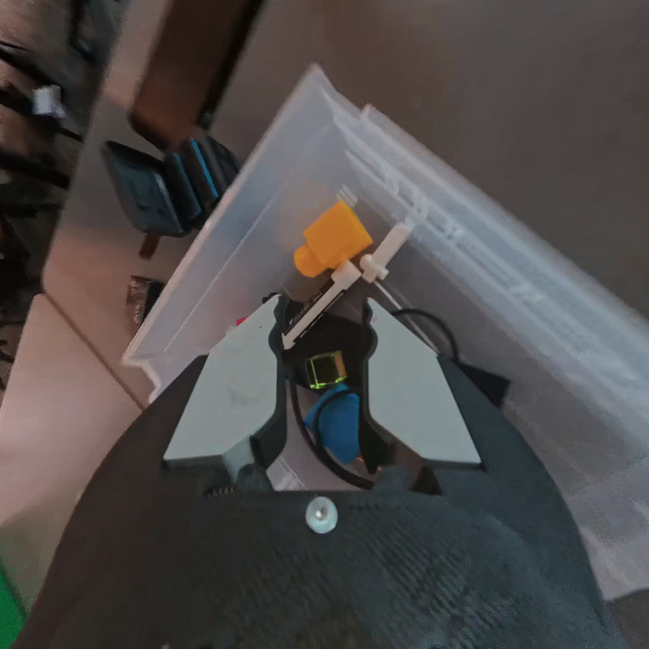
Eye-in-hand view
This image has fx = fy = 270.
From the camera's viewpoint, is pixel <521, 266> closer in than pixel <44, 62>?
Yes
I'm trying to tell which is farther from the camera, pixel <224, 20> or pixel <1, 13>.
Looks like pixel <1, 13>.
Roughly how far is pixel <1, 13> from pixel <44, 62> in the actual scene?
approx 0.566 m
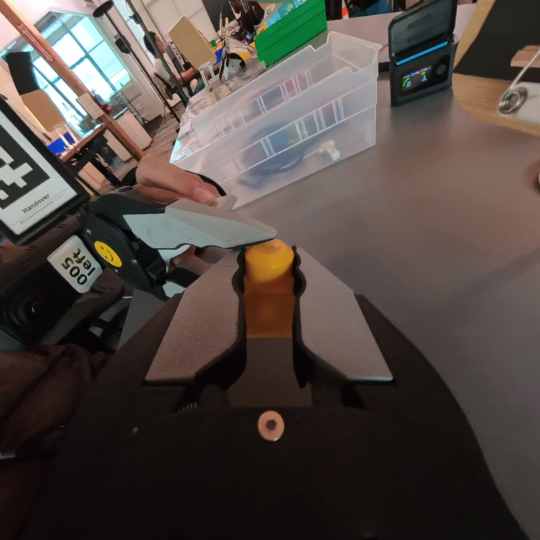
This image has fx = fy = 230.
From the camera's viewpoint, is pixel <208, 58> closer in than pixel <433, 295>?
No
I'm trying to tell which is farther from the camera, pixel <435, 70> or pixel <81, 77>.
Looks like pixel <81, 77>.
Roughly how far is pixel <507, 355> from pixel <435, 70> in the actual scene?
approx 0.360 m
